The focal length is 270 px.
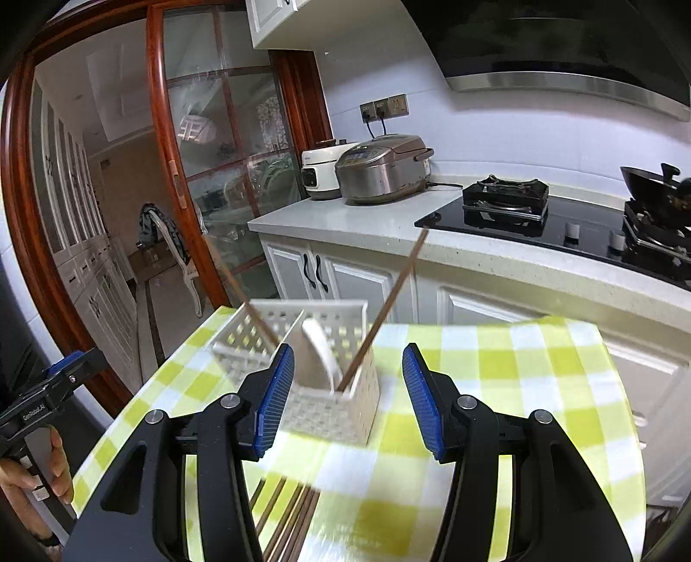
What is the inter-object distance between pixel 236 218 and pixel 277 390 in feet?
4.098

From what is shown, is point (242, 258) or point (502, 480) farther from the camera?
point (242, 258)

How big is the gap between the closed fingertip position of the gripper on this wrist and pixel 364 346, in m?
0.107

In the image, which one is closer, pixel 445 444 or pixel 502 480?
pixel 445 444

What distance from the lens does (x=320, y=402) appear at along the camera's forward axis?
224 mm

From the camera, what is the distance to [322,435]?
269 mm

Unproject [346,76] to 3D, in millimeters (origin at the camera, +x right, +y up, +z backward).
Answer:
(-3, 1008, -995)

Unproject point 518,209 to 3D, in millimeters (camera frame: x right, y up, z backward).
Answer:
(398, 177, -511)

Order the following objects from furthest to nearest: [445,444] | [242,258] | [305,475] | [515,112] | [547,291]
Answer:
[242,258] → [515,112] → [547,291] → [305,475] → [445,444]

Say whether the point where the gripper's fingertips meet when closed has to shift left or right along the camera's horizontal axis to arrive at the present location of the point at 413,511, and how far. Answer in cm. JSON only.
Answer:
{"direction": "right", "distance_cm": 6.2}

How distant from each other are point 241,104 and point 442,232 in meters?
1.163

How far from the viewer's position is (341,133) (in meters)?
1.216

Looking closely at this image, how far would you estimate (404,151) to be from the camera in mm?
757

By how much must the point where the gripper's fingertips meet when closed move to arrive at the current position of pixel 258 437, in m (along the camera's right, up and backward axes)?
(-0.026, -0.006, 0.065)

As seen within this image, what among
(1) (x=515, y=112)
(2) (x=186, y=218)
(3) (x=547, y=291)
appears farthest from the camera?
(2) (x=186, y=218)

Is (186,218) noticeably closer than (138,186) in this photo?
Yes

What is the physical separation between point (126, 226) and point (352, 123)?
4756 mm

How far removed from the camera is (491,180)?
0.620m

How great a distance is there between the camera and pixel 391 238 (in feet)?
1.787

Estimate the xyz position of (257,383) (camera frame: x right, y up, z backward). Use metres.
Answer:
(-0.032, -0.035, -0.086)

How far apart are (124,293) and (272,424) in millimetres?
3246

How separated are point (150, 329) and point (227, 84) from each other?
2.358 m

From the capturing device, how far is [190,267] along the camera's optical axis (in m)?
1.987

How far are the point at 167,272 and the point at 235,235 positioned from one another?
3.532 metres

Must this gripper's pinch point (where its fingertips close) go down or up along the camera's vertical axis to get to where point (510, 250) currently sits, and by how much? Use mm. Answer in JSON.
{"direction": "up", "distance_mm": 96}

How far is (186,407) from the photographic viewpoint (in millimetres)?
343

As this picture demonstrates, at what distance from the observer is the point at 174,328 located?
2.064m
